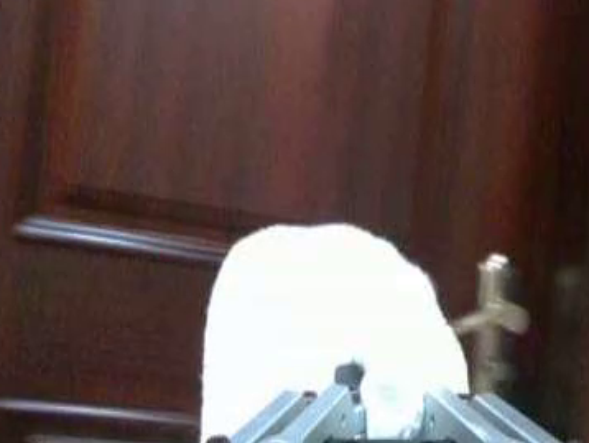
The distance from the camera to the towel at x=310, y=320 is 224 mm.
The surface at x=257, y=107 has a depth from the camera of 520 mm.
The distance between the camera and the surface at x=550, y=109 comes out to 536 mm.
Along the camera's viewing axis, the surface at x=12, y=282 is 489 mm out.
In camera coordinates, the surface at x=183, y=231 has a depth of 522 mm.
From where the picture was taken, the surface at x=496, y=25 is about 535 mm away.
